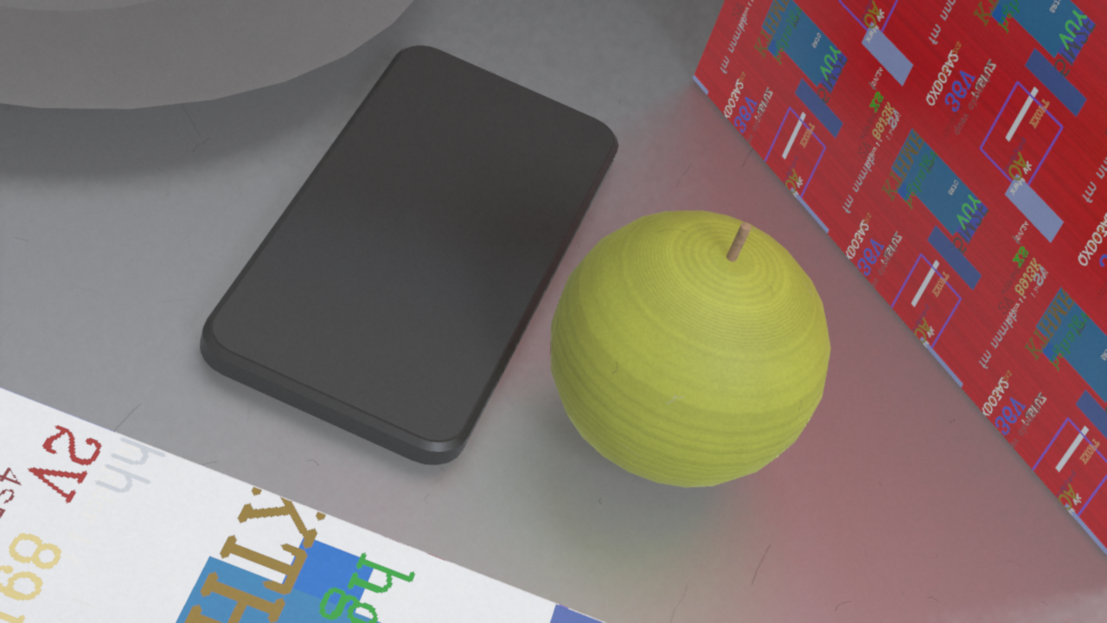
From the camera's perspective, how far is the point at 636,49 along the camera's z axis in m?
0.608

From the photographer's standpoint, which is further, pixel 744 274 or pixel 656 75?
pixel 656 75

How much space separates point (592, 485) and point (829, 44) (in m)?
0.152

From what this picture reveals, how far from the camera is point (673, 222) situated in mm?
465

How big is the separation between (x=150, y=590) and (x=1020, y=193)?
1.064 feet

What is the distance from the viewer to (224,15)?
55.0 centimetres

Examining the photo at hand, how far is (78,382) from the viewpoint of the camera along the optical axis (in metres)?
0.459

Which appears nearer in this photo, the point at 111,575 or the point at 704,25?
the point at 111,575

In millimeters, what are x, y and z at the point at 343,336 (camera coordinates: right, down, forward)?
(-51, 6, 481)

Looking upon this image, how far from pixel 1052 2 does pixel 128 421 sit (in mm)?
242

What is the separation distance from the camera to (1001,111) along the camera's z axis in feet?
1.658

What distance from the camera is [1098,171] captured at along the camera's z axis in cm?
48.4

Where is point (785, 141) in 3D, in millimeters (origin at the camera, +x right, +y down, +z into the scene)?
(67, -49, 576)

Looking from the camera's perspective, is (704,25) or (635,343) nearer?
(635,343)

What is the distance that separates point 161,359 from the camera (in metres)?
0.471

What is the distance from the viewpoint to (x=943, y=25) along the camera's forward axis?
1.689 feet

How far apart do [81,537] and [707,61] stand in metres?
0.387

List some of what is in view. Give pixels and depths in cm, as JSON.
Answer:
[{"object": "phone", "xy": [413, 255], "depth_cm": 50.7}]
